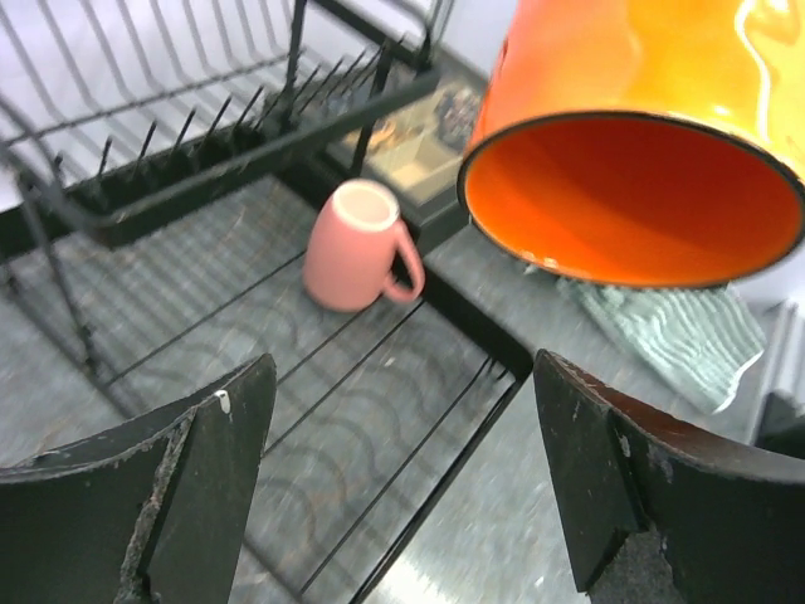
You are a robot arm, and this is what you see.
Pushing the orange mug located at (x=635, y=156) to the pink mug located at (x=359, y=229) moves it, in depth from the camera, farther
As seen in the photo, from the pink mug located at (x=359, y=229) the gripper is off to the right.
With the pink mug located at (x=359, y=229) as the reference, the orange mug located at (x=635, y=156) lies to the right in the picture.
